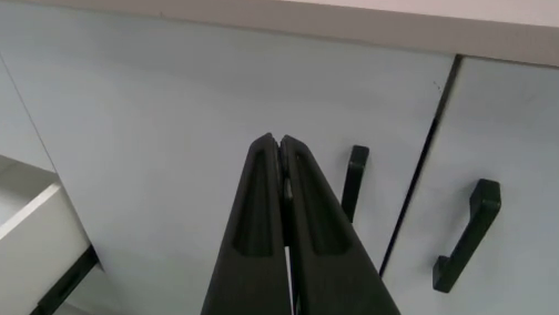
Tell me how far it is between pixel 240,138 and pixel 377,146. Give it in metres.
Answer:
0.109 m
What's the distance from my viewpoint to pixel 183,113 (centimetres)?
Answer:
30.5 cm
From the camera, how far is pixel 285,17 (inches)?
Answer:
8.6 in
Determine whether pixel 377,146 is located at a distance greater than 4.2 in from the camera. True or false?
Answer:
True
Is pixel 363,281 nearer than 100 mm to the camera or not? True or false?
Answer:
True
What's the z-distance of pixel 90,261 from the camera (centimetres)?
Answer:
56.2 cm
